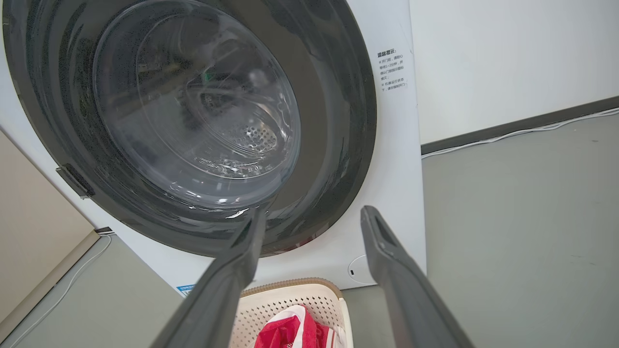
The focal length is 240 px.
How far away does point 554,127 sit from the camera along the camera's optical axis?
2.815ft

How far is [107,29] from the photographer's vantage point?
27.7 centimetres

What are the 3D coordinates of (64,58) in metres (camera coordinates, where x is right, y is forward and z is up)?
(-0.315, 0.284, 0.173)

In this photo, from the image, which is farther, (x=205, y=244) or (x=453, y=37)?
(x=453, y=37)

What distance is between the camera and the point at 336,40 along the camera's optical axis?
0.841ft

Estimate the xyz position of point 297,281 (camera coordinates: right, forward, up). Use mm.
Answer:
(-25, 499, -189)

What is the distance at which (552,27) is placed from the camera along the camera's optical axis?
70.9cm

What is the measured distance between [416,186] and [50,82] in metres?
0.571

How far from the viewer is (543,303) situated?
433 millimetres

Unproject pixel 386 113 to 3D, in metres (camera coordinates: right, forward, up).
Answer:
(0.113, 0.341, 0.115)

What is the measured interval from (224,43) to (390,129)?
26.1 cm

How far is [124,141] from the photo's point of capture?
1.246 feet

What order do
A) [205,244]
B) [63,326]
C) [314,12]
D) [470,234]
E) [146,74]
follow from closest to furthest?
[314,12] → [146,74] → [205,244] → [470,234] → [63,326]

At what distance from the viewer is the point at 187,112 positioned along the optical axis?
0.379 m

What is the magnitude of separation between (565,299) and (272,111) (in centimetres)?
65.2

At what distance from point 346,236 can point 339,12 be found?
0.373 metres

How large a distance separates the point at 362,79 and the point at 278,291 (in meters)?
0.435

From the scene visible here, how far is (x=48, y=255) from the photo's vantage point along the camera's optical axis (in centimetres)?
108.5

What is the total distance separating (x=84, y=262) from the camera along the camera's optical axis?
115.9cm

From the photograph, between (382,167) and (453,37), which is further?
(453,37)

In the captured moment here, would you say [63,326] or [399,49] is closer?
[399,49]

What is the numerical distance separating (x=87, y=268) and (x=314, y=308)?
49.14 inches

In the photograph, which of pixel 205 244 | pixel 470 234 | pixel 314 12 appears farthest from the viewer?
pixel 470 234
